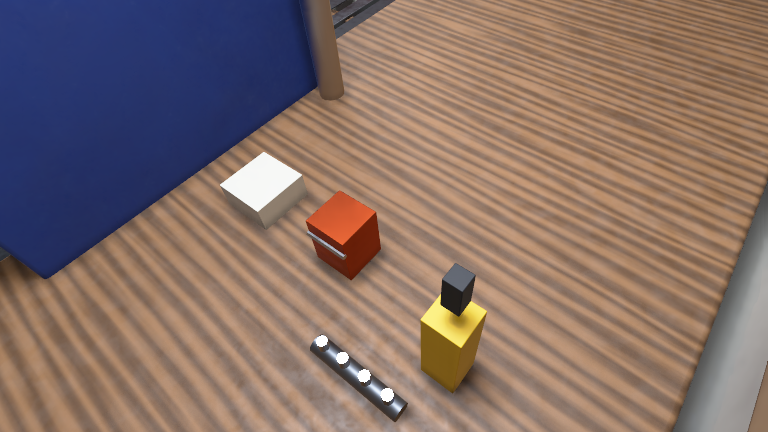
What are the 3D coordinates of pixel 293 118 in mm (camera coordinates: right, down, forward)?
(-343, -370, 1632)

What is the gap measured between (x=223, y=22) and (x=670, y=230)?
143.6 cm

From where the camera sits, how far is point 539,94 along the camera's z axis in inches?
63.81

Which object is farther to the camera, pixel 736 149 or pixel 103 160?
pixel 736 149

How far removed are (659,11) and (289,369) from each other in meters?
2.147

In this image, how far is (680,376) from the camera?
96.1 cm

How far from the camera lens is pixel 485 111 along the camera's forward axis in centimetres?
158.0

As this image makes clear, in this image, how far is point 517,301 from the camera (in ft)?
3.613

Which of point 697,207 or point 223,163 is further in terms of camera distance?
point 223,163

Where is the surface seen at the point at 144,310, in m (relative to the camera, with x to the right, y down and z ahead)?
(-0.646, 0.255, 1.159)

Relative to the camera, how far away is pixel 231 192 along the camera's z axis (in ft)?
4.223

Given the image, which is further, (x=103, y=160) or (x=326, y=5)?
(x=326, y=5)

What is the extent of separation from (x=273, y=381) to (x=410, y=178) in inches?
28.60

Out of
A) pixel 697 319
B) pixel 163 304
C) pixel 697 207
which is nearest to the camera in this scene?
pixel 697 319

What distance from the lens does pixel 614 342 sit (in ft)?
3.343

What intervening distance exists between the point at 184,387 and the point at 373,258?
56.3 cm

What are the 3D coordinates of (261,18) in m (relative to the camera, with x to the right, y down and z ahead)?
(-0.399, -0.643, 1.399)

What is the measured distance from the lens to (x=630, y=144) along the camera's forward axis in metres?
1.424

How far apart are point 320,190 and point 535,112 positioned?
826mm

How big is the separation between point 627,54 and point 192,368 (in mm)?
1910

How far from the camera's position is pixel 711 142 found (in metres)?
1.404

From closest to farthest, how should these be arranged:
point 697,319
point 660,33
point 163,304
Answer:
1. point 697,319
2. point 163,304
3. point 660,33

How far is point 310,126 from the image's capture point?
159.6 centimetres
